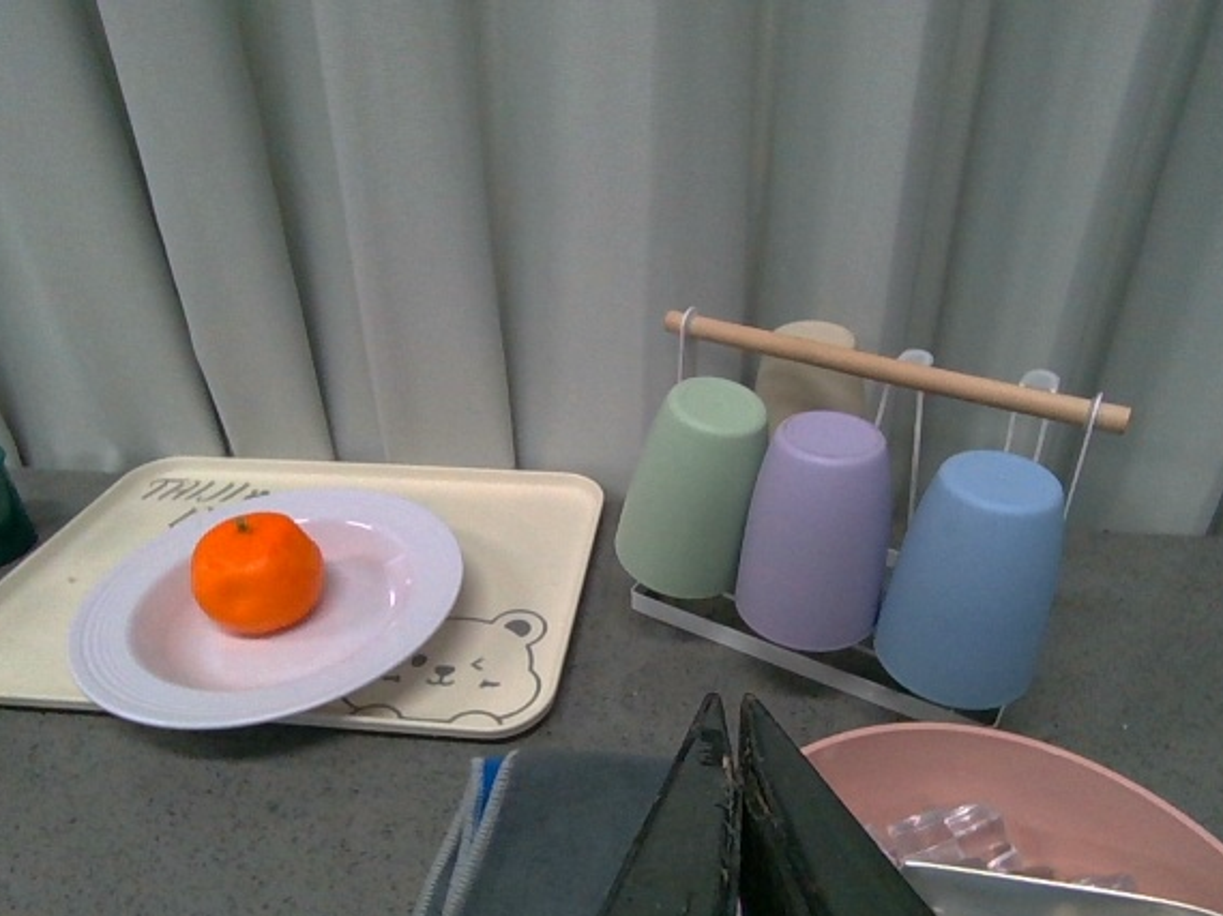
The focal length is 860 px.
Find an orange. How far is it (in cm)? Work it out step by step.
Position in the image: (254, 567)
Edge pixels: (257, 513), (257, 633)
Size in pixels = 633 - 513 = 120 px
Actual size ≈ 7.3 cm
Depth = focal length · actual size / size in pixels = 860 · 7.3 / 120 = 52.3 cm
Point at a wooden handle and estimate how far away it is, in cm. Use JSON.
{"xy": [1069, 408], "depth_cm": 40.4}
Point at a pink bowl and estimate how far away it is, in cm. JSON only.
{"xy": [1082, 820], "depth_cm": 32.2}
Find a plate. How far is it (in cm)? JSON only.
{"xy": [153, 659], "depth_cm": 47.7}
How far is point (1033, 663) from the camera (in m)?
0.405
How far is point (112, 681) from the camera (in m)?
0.444
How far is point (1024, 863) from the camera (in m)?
0.327
